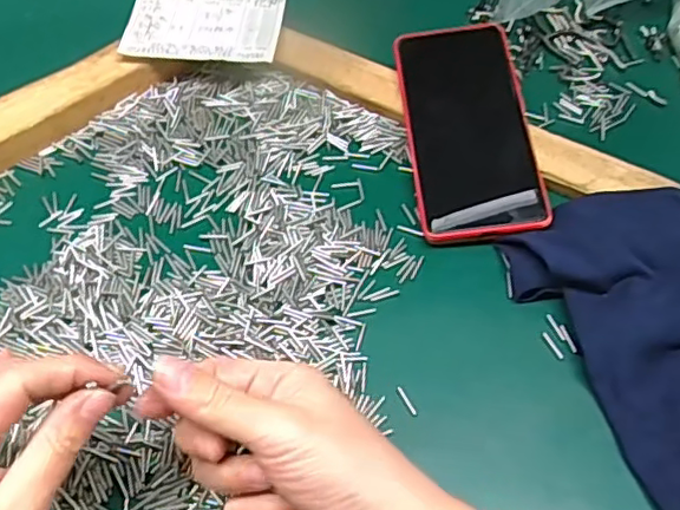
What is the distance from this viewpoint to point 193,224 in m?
0.436

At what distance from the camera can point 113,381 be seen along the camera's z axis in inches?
10.78

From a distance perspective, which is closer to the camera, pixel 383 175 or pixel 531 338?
pixel 531 338

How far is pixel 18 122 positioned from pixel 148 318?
174 mm

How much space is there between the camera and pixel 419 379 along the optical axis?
1.238 feet

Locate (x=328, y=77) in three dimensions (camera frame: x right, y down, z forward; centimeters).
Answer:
(-0.8, -12.6, 49.3)

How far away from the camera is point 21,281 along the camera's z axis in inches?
16.14

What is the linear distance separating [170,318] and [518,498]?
0.677 ft

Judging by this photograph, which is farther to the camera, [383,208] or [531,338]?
[383,208]

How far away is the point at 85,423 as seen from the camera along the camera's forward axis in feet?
0.879

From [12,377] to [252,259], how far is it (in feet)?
0.599

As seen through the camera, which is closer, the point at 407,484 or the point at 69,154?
the point at 407,484

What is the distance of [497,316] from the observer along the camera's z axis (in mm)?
398

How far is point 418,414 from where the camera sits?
0.365 meters

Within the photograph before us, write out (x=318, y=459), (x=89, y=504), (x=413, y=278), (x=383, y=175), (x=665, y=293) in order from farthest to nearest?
(x=383, y=175) → (x=413, y=278) → (x=665, y=293) → (x=89, y=504) → (x=318, y=459)

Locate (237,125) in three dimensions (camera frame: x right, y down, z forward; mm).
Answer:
(-71, -90, 482)

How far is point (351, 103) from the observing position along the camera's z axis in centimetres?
48.7

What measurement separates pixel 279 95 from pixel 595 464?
312 millimetres

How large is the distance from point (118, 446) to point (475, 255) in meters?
0.228

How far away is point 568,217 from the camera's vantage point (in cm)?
41.1

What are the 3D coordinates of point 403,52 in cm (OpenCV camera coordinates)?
(4.4, -14.0, 48.4)

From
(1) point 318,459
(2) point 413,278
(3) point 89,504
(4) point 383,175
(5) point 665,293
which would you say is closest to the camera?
(1) point 318,459

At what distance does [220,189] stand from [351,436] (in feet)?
0.734
